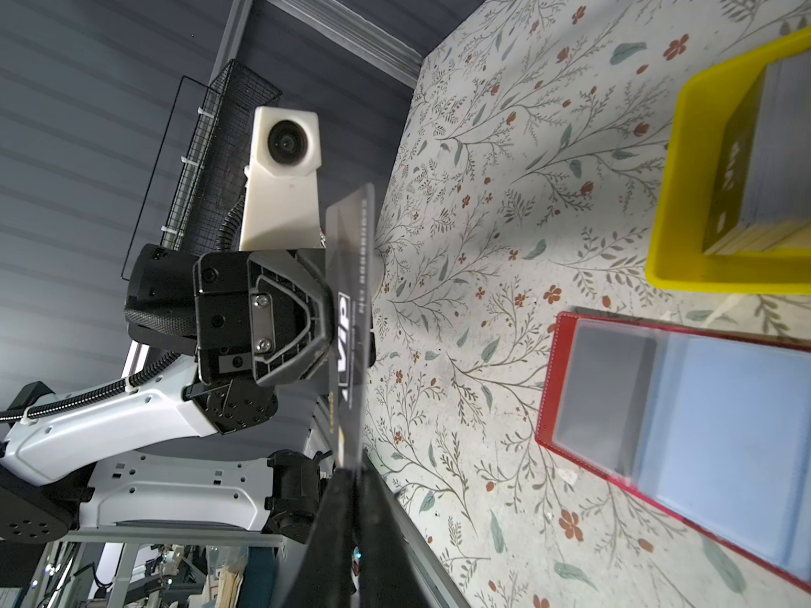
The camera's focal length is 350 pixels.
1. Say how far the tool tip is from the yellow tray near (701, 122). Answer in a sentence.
The distance from the fingertips to the yellow tray near (701, 122) is 28.2 cm.
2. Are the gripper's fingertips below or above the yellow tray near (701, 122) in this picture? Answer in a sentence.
In the picture, the gripper's fingertips are below the yellow tray near (701, 122).
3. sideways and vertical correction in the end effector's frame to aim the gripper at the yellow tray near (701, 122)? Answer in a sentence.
To line the gripper up with the yellow tray near (701, 122) in its own frame, it should move 20.8 cm right and 7.6 cm up.
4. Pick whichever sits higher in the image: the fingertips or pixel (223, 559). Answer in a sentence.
The fingertips are higher in the image.
